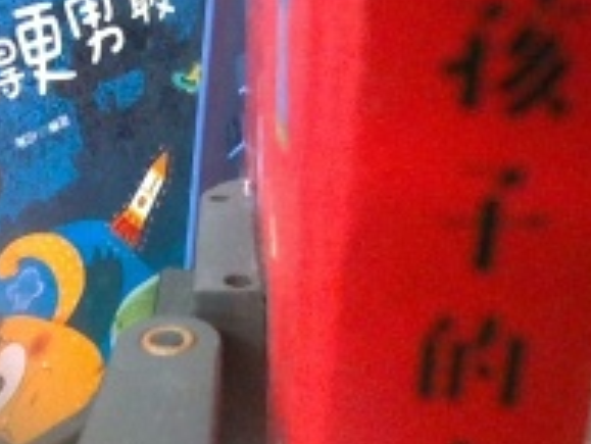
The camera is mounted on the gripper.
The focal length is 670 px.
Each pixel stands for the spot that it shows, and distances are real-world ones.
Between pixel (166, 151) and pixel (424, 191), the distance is 9.7in.
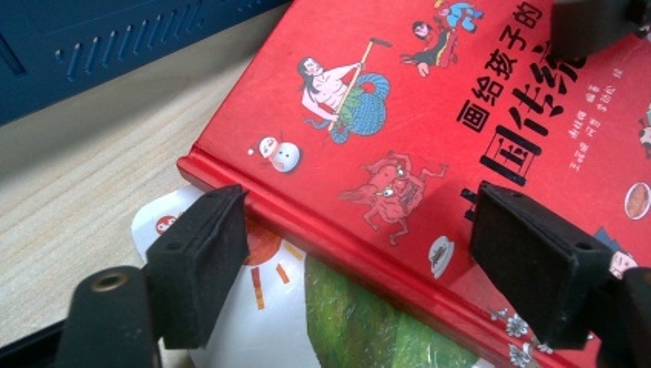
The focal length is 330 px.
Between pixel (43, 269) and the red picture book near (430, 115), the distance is 4.9in.
